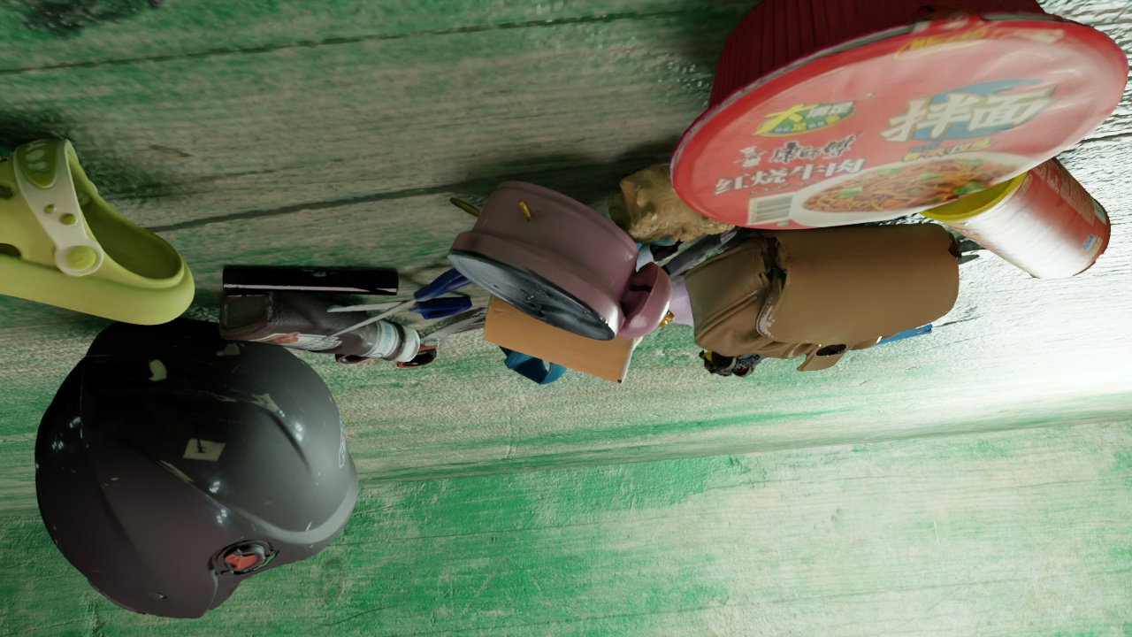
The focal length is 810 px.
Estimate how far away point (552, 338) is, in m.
0.643
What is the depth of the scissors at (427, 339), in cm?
86.3
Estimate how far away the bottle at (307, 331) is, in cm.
73.1
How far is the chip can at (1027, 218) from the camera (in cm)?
52.2
